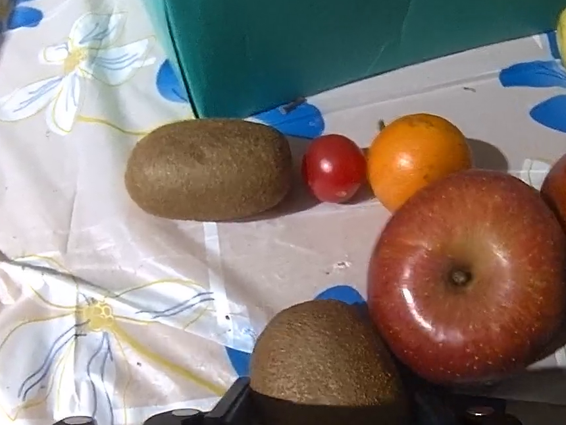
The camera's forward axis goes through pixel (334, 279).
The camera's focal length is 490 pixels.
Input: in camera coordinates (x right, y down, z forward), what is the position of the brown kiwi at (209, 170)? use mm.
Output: -43, -36, 171
